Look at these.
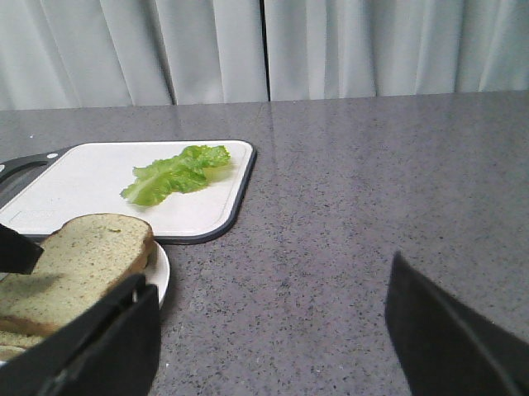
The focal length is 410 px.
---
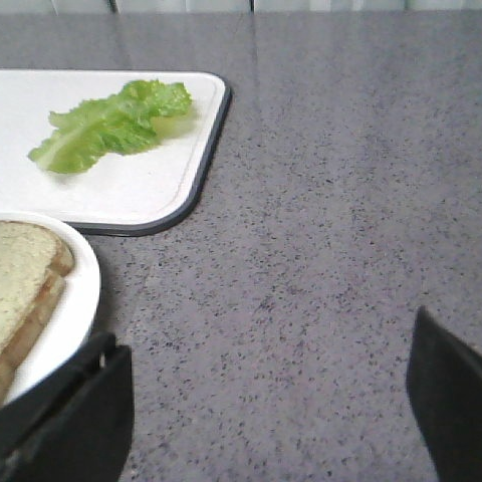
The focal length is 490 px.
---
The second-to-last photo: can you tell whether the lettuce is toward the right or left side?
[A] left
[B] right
[A] left
